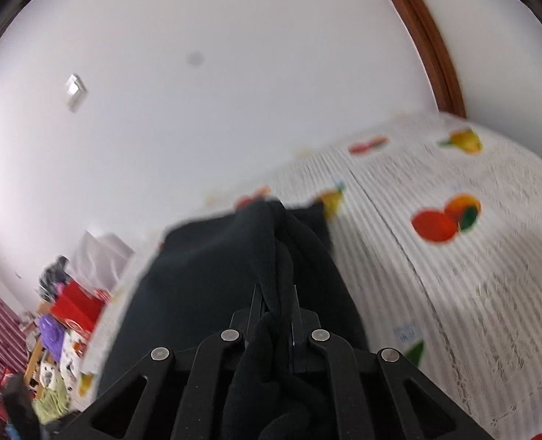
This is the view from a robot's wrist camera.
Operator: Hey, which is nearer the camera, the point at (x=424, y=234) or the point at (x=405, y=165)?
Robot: point at (x=424, y=234)
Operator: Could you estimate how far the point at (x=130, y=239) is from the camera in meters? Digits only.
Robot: 0.630
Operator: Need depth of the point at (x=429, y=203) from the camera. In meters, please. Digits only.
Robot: 0.199
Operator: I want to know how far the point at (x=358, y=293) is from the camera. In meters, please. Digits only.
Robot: 0.170
